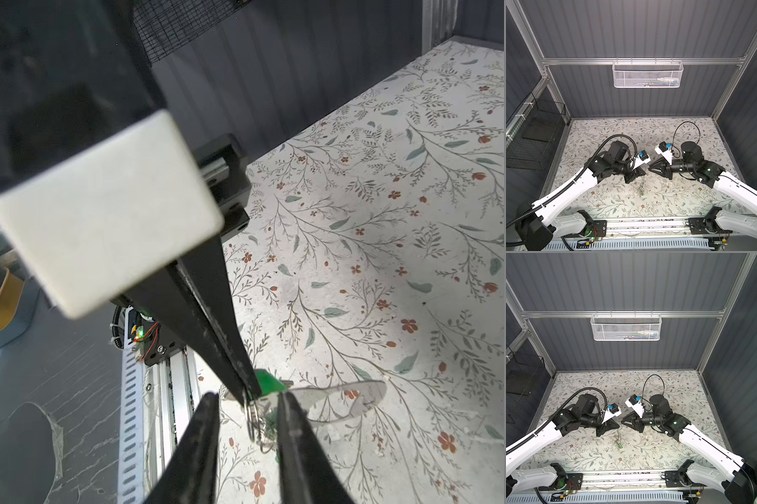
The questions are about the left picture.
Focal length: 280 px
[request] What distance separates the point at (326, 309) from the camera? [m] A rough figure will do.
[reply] Close to 0.38 m.
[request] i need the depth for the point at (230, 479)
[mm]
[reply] 312 mm from the camera.
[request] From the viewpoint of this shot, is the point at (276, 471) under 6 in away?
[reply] no
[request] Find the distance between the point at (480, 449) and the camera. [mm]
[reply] Roughly 249 mm from the viewpoint.
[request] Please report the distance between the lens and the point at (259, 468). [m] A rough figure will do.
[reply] That's 0.31 m.
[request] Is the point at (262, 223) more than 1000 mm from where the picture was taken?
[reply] no
